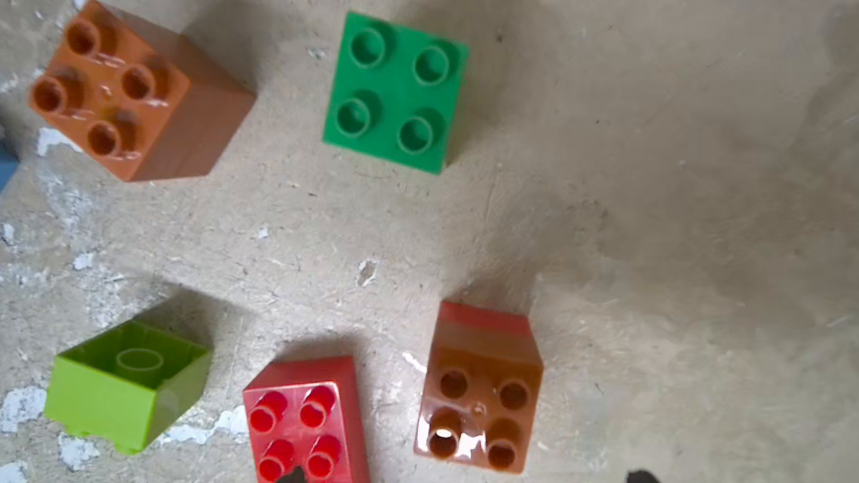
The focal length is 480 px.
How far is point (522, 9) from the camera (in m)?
0.154
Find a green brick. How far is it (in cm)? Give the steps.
Position in the image: (400, 69)
Edge pixels: (333, 79), (456, 106)
Span in the image = sqrt((456 - 333)**2 + (106 - 79)**2) = 126 px
Physical span ~ 3.2 cm
Depth = focal length * physical span / span in the image = 480 * 3.2 / 126 = 12.2 cm
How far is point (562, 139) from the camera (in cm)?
15.9
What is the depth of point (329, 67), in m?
0.157
